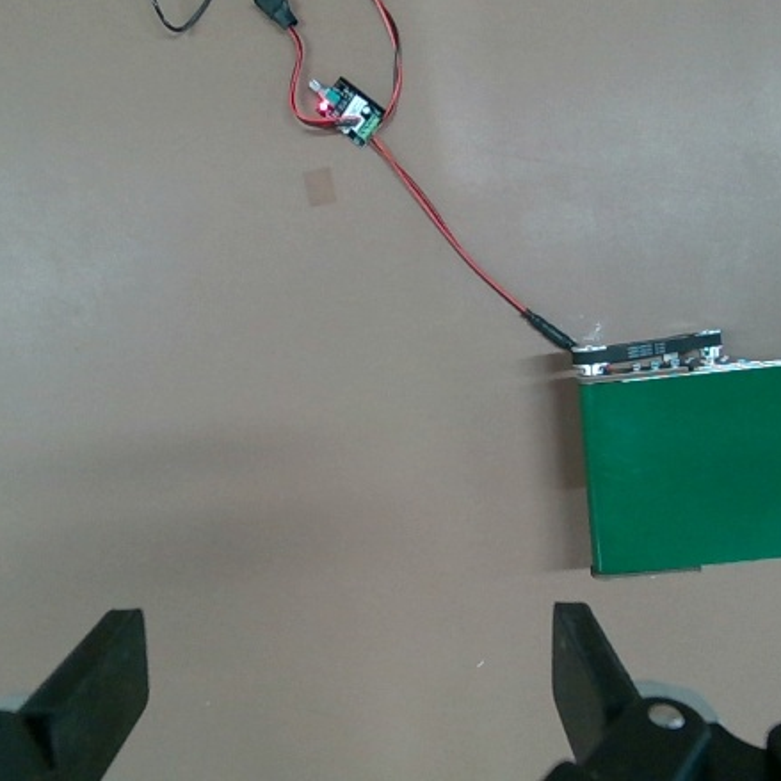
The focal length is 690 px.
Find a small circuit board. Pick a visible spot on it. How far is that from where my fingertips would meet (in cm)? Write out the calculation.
Where the fingertips would meet: pixel (353, 622), depth ~ 16.4 cm
Small circuit board: pixel (346, 104), depth ~ 55.9 cm
Ahead = object depth - fingertip depth = 55.9 - 16.4 = 39.5 cm
Right of the fingertips ~ -3.1 cm
Down from the fingertips ~ -27.2 cm
Total distance = sqrt(ahead**2 + right**2 + down**2) = sqrt(39.5**2 + (-3.1)**2 + (-27.2)**2) = 48.1 cm
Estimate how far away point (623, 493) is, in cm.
52.1
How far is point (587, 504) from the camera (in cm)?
53.6
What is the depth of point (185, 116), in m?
0.572
